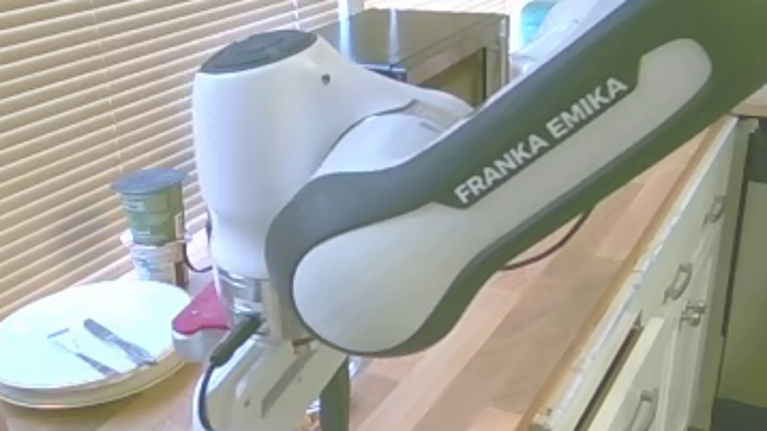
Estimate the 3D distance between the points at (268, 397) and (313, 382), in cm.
5.8
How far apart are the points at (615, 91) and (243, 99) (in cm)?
20.2
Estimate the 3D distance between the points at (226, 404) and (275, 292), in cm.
7.2
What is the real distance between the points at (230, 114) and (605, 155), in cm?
20.4
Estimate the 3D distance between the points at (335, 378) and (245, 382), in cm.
14.9
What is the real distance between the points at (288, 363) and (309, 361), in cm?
2.7
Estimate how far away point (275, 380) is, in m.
0.542
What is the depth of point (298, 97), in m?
0.455
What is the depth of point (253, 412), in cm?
51.8
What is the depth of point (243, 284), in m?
0.512
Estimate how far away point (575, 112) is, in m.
0.339
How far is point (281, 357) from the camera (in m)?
0.537
